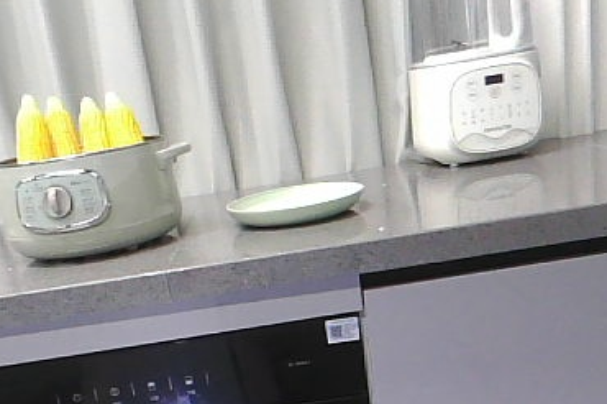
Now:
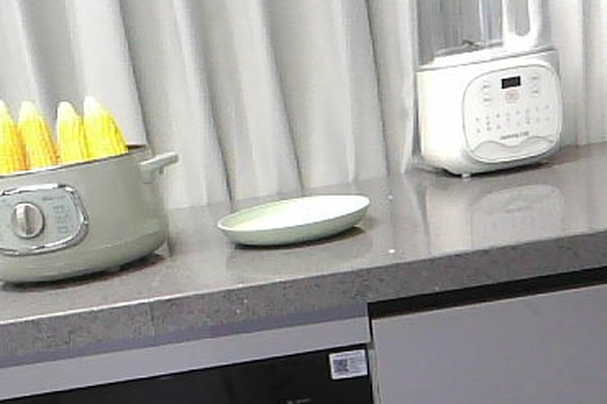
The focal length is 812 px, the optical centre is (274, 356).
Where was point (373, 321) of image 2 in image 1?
[364, 291]
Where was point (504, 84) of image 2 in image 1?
[488, 81]
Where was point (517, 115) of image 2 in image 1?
[500, 110]
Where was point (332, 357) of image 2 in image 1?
[327, 323]
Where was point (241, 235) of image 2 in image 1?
[248, 217]
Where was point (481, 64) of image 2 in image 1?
[468, 63]
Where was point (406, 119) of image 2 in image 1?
[399, 114]
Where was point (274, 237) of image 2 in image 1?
[277, 218]
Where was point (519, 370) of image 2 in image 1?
[494, 335]
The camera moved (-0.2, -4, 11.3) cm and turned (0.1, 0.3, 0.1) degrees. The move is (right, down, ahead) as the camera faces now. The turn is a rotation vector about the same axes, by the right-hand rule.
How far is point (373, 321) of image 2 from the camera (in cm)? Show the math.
In image 1: (364, 291)
Lens distortion: small
Without the rotation = (364, 291) rotated by (-0.1, -0.3, -0.1) degrees = (360, 292)
Parallax in y = 292 - 321 = -29 px
Pixels from centre = 292 - 356 = -64 px
Depth = (focal length * move down - pixels from centre * move ahead) / parallax = (812 * (-4) - (-64) * 11.3) / (-29) = (-3248 - (-723.2)) / (-29) = -2524.8 / (-29) = 87.1 cm
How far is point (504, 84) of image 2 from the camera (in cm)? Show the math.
In image 1: (488, 81)
Lens distortion: small
Without the rotation = (488, 81) rotated by (-0.1, -0.3, -0.1) degrees = (483, 83)
Parallax in x = 483 - 504 = -21 px
Pixels from centre = 483 - 274 = 209 px
Depth = (focal length * move right - pixels from centre * move ahead) / parallax = (812 * (-0.2) - 209 * 11.3) / (-21) = (-162.4 - 2361.7) / (-21) = -2524.1 / (-21) = 120.2 cm
